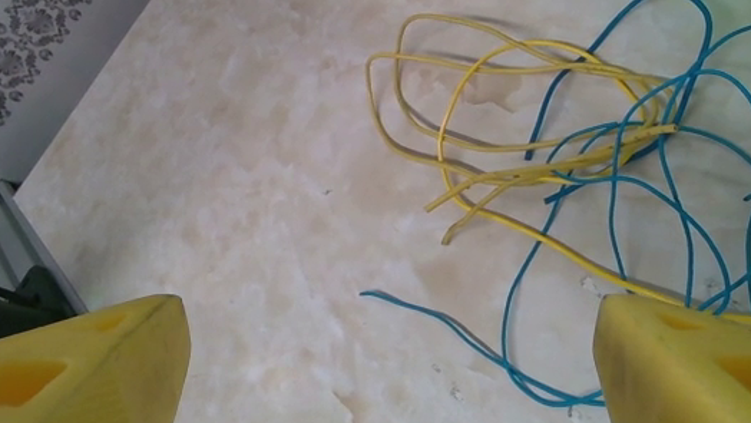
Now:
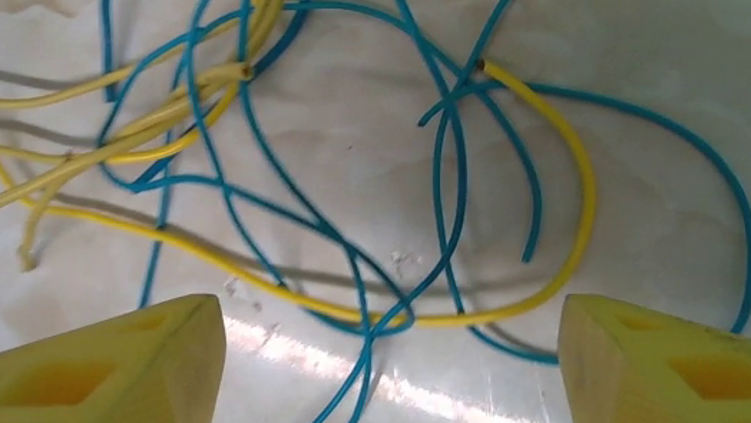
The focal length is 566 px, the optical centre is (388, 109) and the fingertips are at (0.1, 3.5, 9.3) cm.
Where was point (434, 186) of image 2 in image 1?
[747, 239]
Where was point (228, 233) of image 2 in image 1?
[589, 248]
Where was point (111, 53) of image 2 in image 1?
[537, 133]
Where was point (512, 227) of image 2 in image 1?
out of view
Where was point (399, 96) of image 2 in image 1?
[725, 189]
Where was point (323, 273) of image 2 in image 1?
[650, 283]
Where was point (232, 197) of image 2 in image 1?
[598, 227]
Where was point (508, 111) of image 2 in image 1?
out of view
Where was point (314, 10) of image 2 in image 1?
[677, 133]
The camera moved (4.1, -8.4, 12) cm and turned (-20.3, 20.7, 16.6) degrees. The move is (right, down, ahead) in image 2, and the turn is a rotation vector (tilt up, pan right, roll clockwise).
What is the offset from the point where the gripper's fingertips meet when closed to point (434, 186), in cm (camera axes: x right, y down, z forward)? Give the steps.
In image 1: (747, 239)
Lens distortion: small
With the camera's turn undone = (747, 239) rotated by (20.3, -20.7, -16.6) degrees = (499, -34)
Parallax in y = -34 - 186 = -220 px
Pixels from centre = -34 - 109 = -143 px
Depth = (focal length · move down - pixels from centre · move ahead) / parallax = (566 · (-8.4) - (-143) · 12) / (-220) = (-4754.4 - (-1716)) / (-220) = -3038.4 / (-220) = 13.8 cm
Right of the camera = (x - centre x) · depth / focal length = (434 - 388) · 13.8 / 566 = 1.1 cm
Down from the camera = (y - centre y) · depth / focal length = (186 - 109) · 13.8 / 566 = 1.9 cm
From the fingertips = (right, down, depth) - fingertips = (1.1, 1.9, 13.8) - (0.1, 3.5, 9.3) = (1.0, -1.6, 4.5) cm
Between the fingers? no
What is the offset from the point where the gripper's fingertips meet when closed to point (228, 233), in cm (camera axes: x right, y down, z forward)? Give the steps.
In image 1: (589, 248)
Lens distortion: small
With the camera's turn undone = (589, 248) rotated by (20.3, -20.7, -16.6) degrees = (377, 13)
Parallax in y = 13 - 233 = -220 px
Pixels from centre = 13 - 109 = -96 px
Depth = (focal length · move down - pixels from centre · move ahead) / parallax = (566 · (-8.4) - (-96) · 12) / (-220) = (-4754.4 - (-1152)) / (-220) = -3602.4 / (-220) = 16.4 cm
Right of the camera = (x - centre x) · depth / focal length = (228 - 388) · 16.4 / 566 = -4.6 cm
Down from the camera = (y - centre y) · depth / focal length = (233 - 109) · 16.4 / 566 = 3.6 cm
From the fingertips = (right, down, depth) - fingertips = (-4.6, 3.6, 16.4) - (0.1, 3.5, 9.3) = (-4.7, 0.1, 7.1) cm
Between the fingers? no
